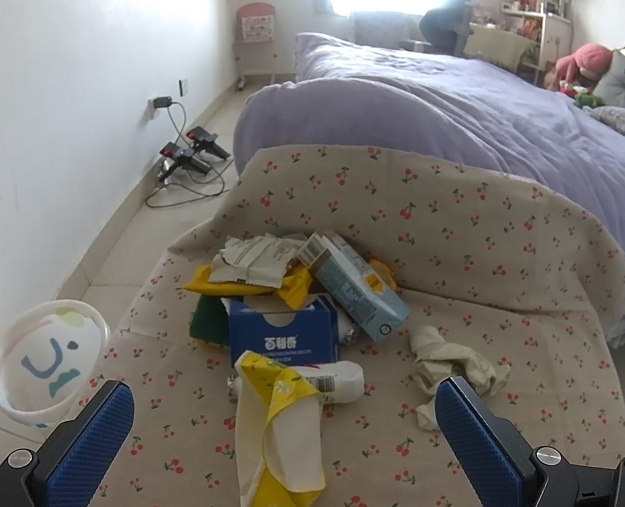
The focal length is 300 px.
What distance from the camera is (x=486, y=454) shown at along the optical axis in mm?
69

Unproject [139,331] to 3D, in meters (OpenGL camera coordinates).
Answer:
(-0.189, -0.084, -0.336)

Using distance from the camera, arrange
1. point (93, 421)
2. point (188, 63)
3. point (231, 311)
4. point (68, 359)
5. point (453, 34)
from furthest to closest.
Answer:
1. point (453, 34)
2. point (188, 63)
3. point (68, 359)
4. point (231, 311)
5. point (93, 421)

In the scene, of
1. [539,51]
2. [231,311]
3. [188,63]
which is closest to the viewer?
[231,311]

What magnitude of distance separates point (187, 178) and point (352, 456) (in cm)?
131.4

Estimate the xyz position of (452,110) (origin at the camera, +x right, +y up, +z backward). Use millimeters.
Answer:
(230, 234, -493)

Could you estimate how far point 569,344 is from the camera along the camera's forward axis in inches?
12.83

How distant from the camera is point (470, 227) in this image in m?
0.34

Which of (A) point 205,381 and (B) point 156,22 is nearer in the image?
(A) point 205,381

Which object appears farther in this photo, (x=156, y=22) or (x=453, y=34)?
(x=453, y=34)

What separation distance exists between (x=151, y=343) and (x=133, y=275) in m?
0.64

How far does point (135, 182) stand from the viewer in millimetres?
1092

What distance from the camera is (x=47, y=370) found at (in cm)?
38.5

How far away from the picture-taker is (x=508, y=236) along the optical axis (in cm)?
33.9

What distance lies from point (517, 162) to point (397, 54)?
1.03 meters

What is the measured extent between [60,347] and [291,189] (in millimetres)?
414

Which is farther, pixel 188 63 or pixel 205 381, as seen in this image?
pixel 188 63

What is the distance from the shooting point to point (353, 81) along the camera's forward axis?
37.2 centimetres

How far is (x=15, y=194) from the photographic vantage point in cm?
52.5

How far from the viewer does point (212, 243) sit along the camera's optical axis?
1.417 feet

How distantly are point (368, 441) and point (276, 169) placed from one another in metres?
0.29

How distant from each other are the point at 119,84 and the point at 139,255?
0.59 meters

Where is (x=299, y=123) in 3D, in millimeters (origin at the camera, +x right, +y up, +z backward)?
(-14, 147, -369)
